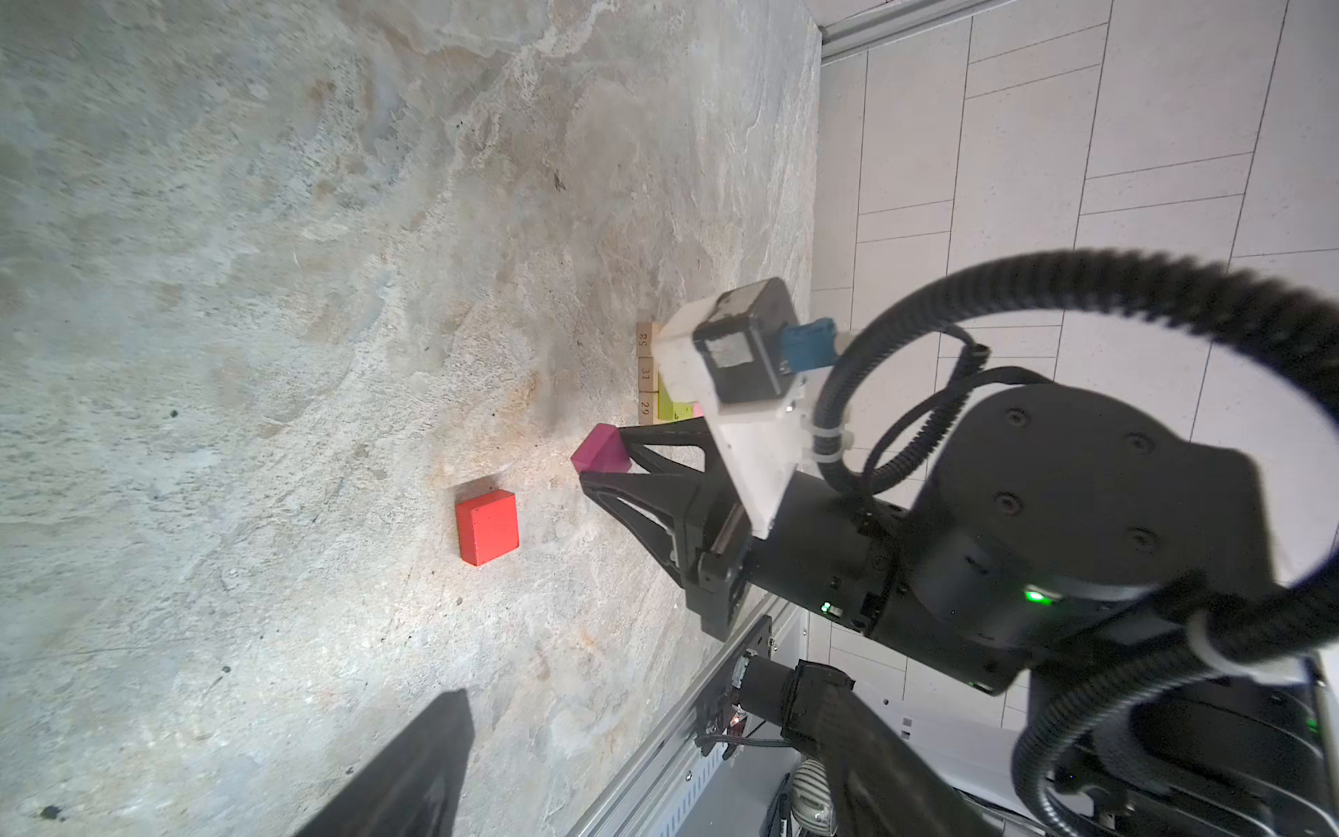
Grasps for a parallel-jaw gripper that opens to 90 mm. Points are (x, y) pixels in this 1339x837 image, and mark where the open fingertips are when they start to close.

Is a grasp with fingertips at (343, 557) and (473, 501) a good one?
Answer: No

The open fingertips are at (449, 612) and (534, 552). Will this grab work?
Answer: No

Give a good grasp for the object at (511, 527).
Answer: [[430, 555], [527, 503]]

